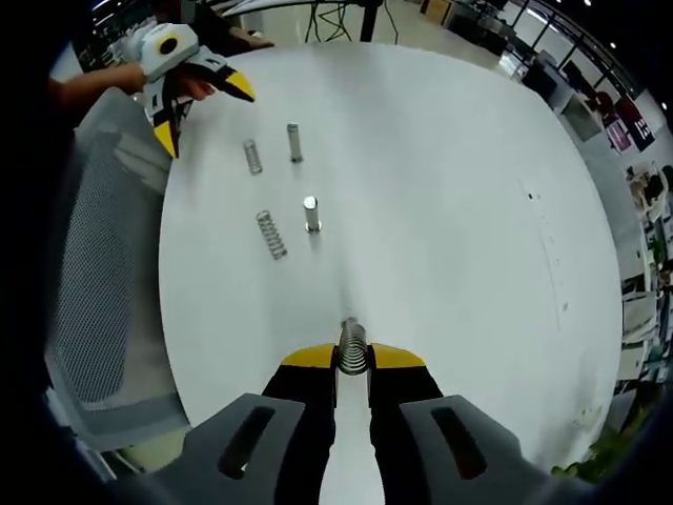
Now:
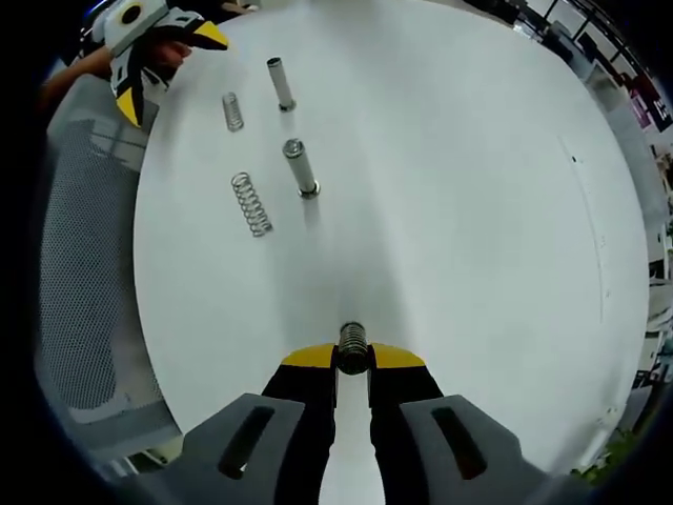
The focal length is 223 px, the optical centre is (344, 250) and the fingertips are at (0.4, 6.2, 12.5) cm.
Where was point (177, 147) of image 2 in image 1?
[200, 179]
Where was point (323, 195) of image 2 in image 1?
[324, 231]
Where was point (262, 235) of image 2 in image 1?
[278, 258]
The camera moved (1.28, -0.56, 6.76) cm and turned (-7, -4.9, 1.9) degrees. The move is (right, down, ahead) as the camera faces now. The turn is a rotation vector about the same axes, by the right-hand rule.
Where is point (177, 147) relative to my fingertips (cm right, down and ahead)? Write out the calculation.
Same point in image 1: (200, 179)
Lens distortion: too large to triangulate
Estimated depth ≈ 17.2 cm
Right of the camera ≈ -18.2 cm
Down from the camera ≈ -11.1 cm
From the fingertips = (right, down, depth) − fingertips = (-18.2, -11.1, 17.2) − (0.4, 6.2, 12.5) = (-18.6, -17.3, 4.7) cm
Between the fingers? no
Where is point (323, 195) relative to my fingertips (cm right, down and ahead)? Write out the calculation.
Same point in image 1: (324, 231)
Lens distortion: small
Corrected for the turn = (324, 231) rotated by (7, 4.9, -1.9) degrees = (342, 204)
Shift in x = 342 − 323 = 19 px
Pixels from centre = 342 − 344 = -2 px
Depth = (focal length × move right − pixels from centre × move ahead) ÷ shift = (223 × 1.28 − (-2) × 6.76) ÷ 19 = (285.44 − (-13.52)) ÷ 19 = 298.96 ÷ 19 = 15.7 cm
Right of the camera = (x − centre x) × depth ÷ focal length = (323 − 344) × 15.7 ÷ 223 = -1.5 cm
Down from the camera = (y − centre y) × depth ÷ focal length = (195 − 250) × 15.7 ÷ 223 = -3.9 cm
From the fingertips = (right, down, depth) − fingertips = (-1.5, -3.9, 15.7) − (0.4, 6.2, 12.5) = (-1.9, -10.1, 3.2) cm
Between the fingers? no
